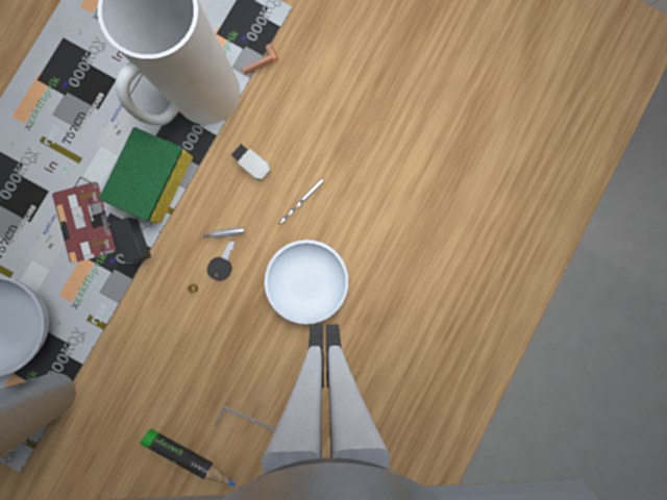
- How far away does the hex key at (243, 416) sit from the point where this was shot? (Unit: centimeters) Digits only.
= 32.2
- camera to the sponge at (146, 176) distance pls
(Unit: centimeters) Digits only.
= 30.0
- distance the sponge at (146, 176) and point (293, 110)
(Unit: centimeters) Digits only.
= 18.1
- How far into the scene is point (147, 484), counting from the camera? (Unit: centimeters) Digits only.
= 32.1
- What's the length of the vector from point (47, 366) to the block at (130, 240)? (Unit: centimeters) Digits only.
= 17.8
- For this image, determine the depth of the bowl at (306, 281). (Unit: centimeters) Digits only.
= 32.7
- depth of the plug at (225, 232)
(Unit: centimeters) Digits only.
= 32.1
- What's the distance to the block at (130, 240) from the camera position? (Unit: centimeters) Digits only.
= 30.9
